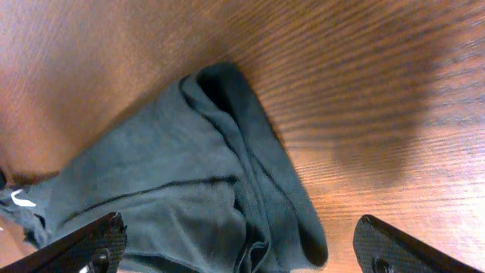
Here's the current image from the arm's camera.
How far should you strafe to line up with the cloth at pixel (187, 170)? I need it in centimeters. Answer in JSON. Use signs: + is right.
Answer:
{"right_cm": -4.0}
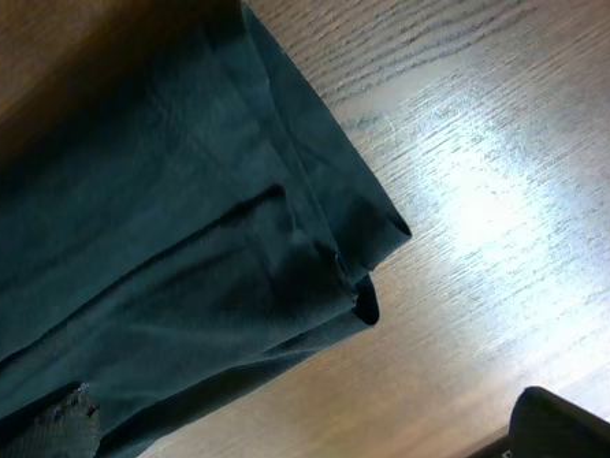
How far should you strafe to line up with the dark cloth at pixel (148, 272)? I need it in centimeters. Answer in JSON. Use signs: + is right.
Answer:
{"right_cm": -7.0}
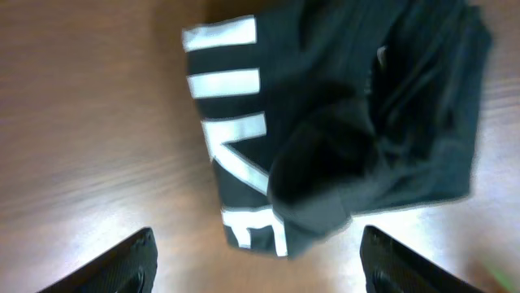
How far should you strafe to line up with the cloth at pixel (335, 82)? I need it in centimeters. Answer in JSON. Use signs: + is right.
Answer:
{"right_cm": 5.1}
